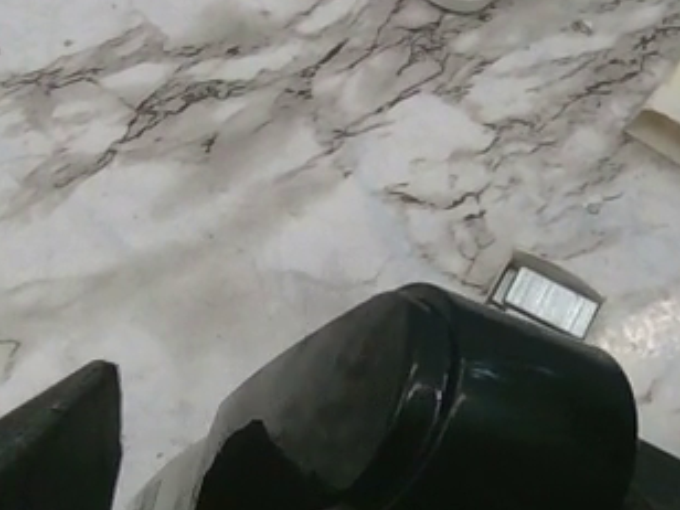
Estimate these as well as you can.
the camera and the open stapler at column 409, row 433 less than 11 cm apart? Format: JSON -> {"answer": true}
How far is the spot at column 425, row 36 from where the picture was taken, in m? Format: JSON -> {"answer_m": 0.291}
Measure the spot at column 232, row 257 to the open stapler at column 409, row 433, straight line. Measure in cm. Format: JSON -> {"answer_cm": 17.8}
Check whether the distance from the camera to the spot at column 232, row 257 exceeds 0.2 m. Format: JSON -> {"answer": true}
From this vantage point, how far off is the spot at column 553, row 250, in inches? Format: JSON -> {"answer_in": 10.2}
